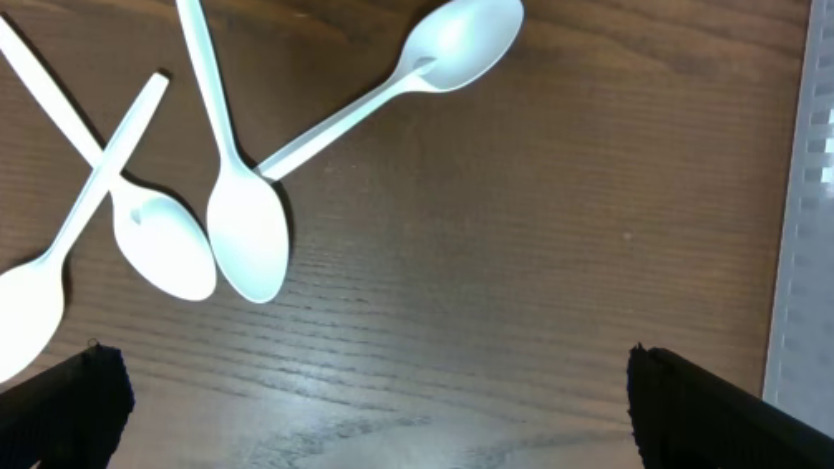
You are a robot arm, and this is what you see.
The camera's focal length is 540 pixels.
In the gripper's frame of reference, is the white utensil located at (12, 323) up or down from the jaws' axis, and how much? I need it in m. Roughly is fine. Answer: down: 0.10
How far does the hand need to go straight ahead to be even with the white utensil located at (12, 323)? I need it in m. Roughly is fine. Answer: 0.13
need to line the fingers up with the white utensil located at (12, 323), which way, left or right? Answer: left
